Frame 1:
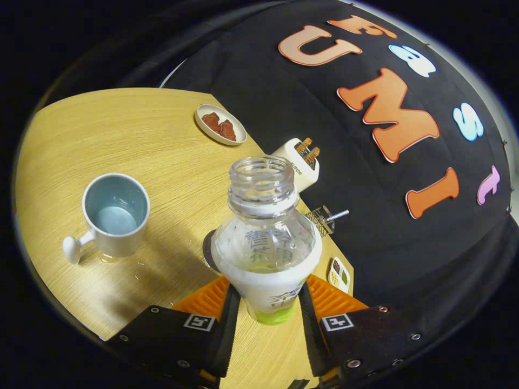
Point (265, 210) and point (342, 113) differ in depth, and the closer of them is point (265, 210).
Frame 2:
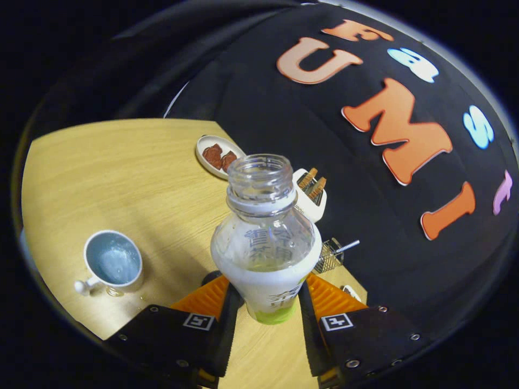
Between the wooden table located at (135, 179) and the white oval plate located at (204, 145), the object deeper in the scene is the white oval plate.
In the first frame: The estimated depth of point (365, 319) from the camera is 55 millimeters.
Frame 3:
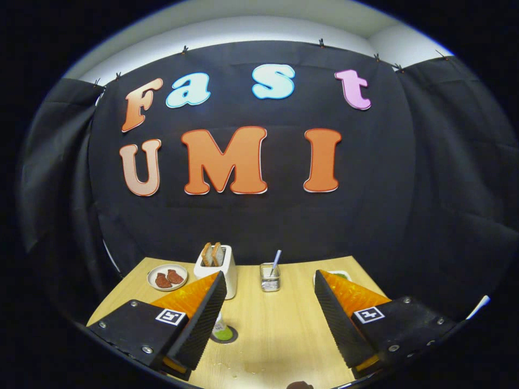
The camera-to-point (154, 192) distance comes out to 765 millimeters.
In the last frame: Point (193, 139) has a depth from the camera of 695 millimeters.
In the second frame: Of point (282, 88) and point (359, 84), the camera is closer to point (359, 84).
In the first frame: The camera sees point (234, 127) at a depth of 608 millimeters.
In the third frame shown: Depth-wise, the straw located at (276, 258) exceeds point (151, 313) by 575 millimeters.
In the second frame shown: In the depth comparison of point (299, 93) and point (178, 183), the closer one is point (178, 183).
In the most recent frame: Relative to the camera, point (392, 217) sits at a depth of 683 millimeters.
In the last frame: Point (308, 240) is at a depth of 742 millimeters.
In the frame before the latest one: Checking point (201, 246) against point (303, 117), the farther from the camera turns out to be point (303, 117).
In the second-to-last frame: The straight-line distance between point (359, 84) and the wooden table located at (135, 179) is 762 millimeters.
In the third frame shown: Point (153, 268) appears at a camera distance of 725 millimeters.
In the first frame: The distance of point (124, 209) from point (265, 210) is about 226 millimeters.
